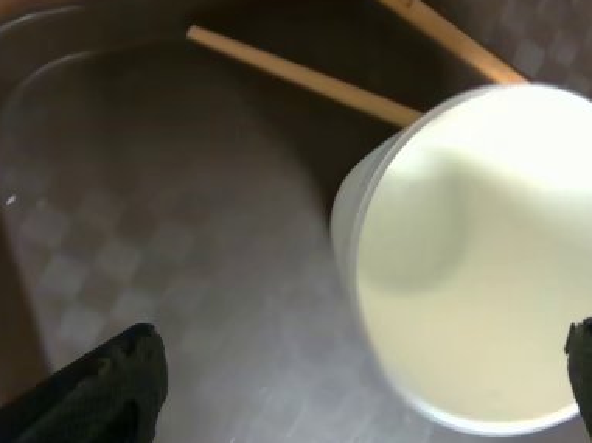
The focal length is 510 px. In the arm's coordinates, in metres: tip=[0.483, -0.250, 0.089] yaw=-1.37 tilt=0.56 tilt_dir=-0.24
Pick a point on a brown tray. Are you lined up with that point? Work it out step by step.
Brown tray: pixel (129, 167)
Where the gripper would land: (350, 341)
Offset right in the picture: about -0.057 m
Offset up in the picture: about 0.038 m
Picture right, in the arm's axes = (cos(yaw), sin(yaw)) = (cos(-1.37), sin(-1.37)) = (0.199, -0.980)
Picture up, in the arm's axes = (-sin(yaw), cos(yaw)) = (0.980, 0.199)
Move = offset right * picture right + offset up * picture up = -0.057 * (0.199, -0.980) + 0.038 * (0.980, 0.199) = (0.026, 0.063) m
Goal = tip + move = (0.483, -0.250) + (0.026, 0.063) = (0.509, -0.187) m
Length of the move = sqrt(0.026^2 + 0.063^2) = 0.068 m
Lined up (within 0.02 m)? 0.068 >= 0.02, so no
